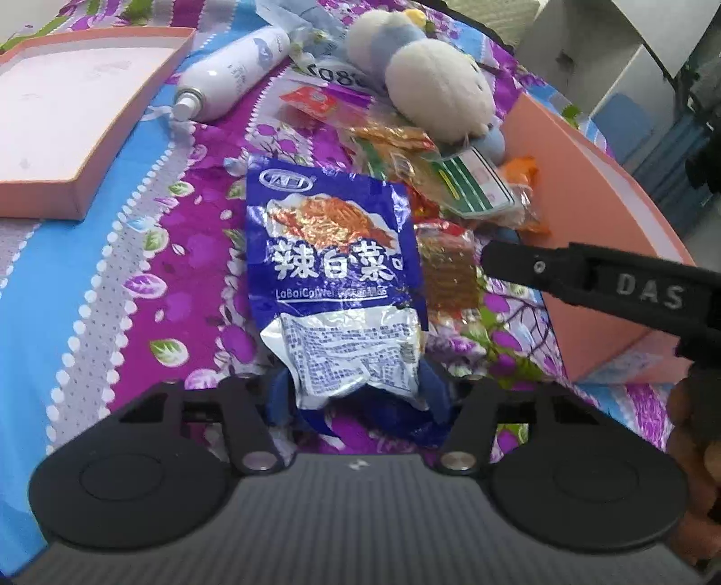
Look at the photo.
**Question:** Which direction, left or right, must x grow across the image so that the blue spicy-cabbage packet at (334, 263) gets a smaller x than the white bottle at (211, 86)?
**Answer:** Left.

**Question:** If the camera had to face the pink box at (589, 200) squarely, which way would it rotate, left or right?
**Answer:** Right.

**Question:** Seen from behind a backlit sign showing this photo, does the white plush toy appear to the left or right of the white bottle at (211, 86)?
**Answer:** Left.

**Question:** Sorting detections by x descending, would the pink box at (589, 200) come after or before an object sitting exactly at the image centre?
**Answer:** Before.

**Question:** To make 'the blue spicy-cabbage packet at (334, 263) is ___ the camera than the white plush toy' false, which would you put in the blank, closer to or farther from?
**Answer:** Farther from.

